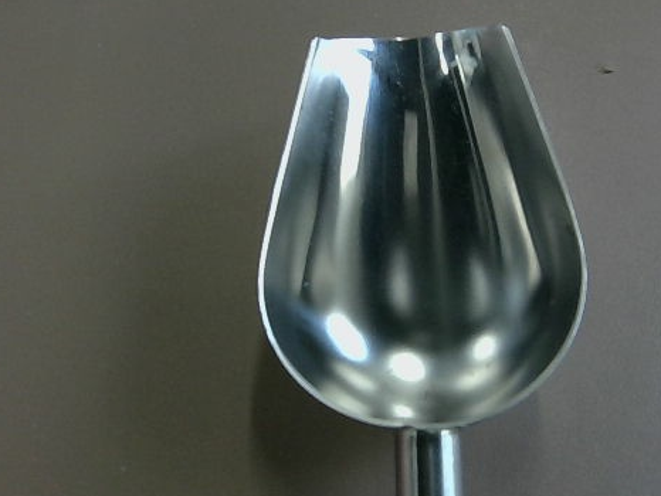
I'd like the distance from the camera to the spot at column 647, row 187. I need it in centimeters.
24.7 centimeters

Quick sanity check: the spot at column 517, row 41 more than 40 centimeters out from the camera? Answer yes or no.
no

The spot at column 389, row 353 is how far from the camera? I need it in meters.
0.207 meters

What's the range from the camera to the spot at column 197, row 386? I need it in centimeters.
23.5 centimeters

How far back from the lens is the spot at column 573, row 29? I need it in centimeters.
28.5 centimeters

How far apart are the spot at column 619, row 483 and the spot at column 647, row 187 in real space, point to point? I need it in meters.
0.112 meters

